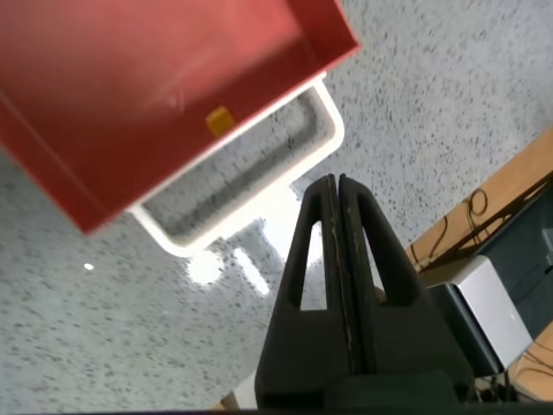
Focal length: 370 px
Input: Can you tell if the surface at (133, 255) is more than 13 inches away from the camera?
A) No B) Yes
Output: A)
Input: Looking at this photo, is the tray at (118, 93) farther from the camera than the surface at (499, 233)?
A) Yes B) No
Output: B)
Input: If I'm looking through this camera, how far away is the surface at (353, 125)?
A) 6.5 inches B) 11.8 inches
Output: B)
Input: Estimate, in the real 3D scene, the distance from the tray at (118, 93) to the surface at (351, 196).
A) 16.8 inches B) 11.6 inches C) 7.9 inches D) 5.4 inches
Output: C)
